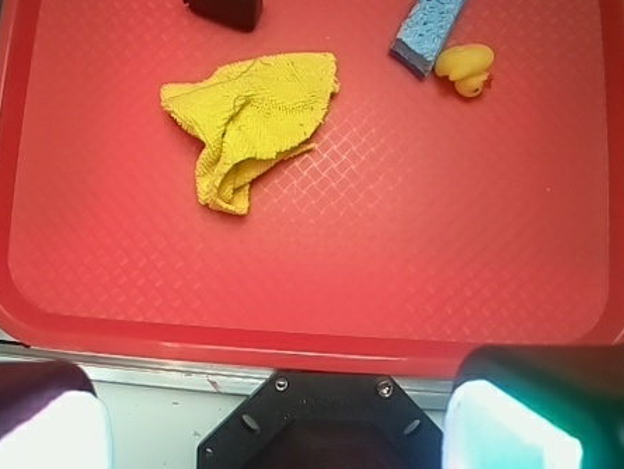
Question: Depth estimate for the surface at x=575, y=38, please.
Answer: 30.4cm.

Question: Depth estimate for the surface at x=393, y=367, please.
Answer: 26.4cm.

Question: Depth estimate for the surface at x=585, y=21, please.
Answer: 30.6cm.

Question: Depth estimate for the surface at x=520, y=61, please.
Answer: 30.1cm.

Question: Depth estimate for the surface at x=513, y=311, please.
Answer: 28.6cm.

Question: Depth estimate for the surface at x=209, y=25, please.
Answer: 29.1cm.

